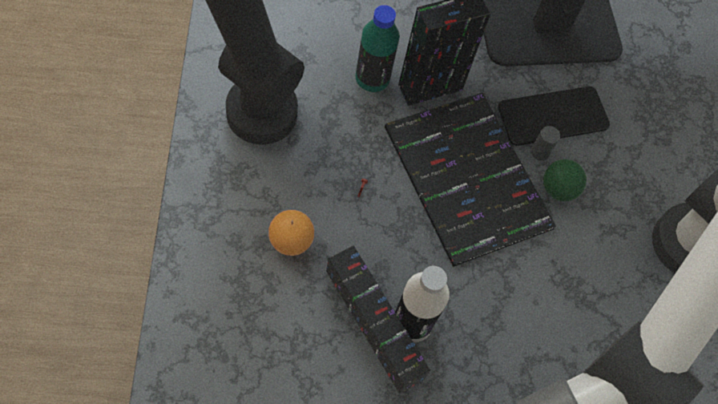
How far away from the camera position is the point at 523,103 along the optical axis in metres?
1.34

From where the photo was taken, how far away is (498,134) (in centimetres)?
130.9

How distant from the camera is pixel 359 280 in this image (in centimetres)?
114.6

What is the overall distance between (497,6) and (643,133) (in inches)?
12.02

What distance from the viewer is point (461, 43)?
122.2 centimetres

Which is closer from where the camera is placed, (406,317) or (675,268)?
(406,317)

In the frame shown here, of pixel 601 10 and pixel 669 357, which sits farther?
pixel 601 10

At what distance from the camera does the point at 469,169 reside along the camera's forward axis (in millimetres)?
1278

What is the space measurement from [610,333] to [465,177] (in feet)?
0.96

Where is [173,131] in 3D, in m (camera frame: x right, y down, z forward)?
(-0.267, -0.101, 1.270)

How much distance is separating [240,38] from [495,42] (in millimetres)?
501

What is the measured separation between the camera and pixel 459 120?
1.31 meters

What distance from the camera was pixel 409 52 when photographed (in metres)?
1.25

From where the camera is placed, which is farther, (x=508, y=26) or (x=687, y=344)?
(x=508, y=26)

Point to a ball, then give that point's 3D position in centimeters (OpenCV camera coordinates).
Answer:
(565, 179), at (28.8, -3.1, 123.2)

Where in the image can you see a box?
(377, 320)

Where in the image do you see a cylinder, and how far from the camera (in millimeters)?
(545, 143), 1263 millimeters

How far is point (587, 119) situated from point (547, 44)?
0.469 ft

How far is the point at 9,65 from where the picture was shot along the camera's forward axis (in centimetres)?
207.8

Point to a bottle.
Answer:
(377, 50)

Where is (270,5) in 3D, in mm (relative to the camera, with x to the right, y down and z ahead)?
(-139, -308, 1384)
